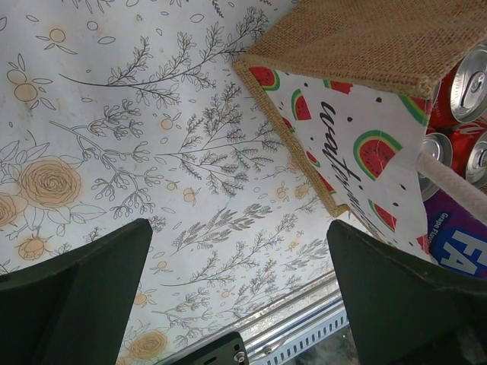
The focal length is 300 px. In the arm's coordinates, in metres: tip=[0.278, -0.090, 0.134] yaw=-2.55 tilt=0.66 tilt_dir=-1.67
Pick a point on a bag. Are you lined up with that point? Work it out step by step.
Bag: at (365, 39)
Going straight down, the gripper lands at: (175, 160)
Offset right in the picture ≈ 0.098 m
Offset up in the picture ≈ 0.090 m
Picture right, in the arm's axes = (cos(yaw), sin(yaw)) = (cos(-2.55), sin(-2.55)) = (-0.830, -0.558)
Picture up, in the arm's axes = (-sin(yaw), cos(yaw)) = (0.558, -0.830)
Move = offset right × picture right + offset up × picture up = 0.098 × (-0.830, -0.558) + 0.090 × (0.558, -0.830) = (-0.031, -0.129) m
New position = tip + move = (0.278, -0.090) + (-0.031, -0.129) = (0.247, -0.219) m
Distance to move = √((-0.031)² + (-0.129)²) = 0.133 m
Lined up (within 0.02 m)? 0.133 ≥ 0.02, so no
